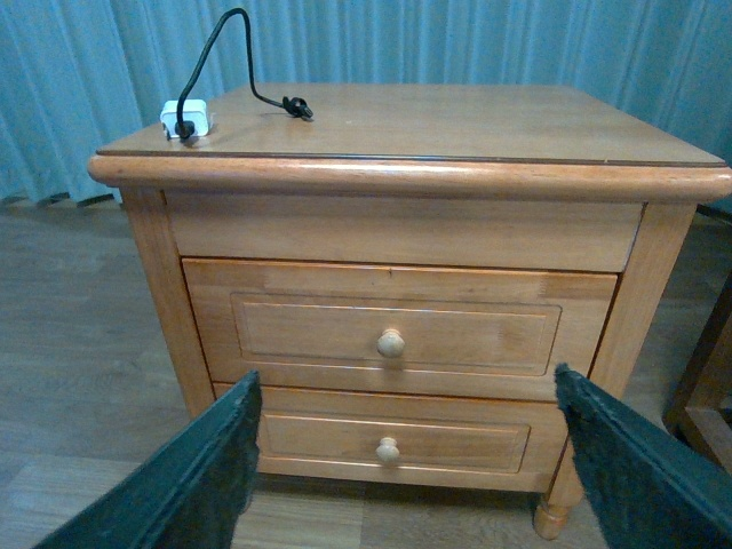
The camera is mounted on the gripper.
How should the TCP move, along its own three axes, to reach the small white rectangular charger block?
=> 15.2 cm to the left / 0.5 cm up / 32.2 cm forward
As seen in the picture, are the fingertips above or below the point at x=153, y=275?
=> below
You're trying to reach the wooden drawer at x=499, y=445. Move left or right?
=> right
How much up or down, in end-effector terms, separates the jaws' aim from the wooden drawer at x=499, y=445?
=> 33.1 cm down
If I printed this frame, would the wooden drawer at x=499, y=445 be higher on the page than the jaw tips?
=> no
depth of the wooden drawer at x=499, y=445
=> approximately 49.1 cm
